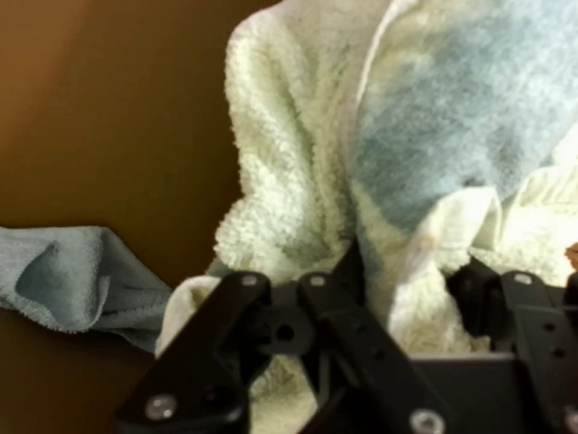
pixel [106, 54] camera depth	38.7cm
straight-line distance pixel [117, 349] to pixel [491, 385]	38.5cm
distance between pixel [296, 322] and pixel [146, 92]	33.2cm
camera depth of pixel [233, 283]	12.0cm
pixel [491, 385] z distance from camera	8.4cm
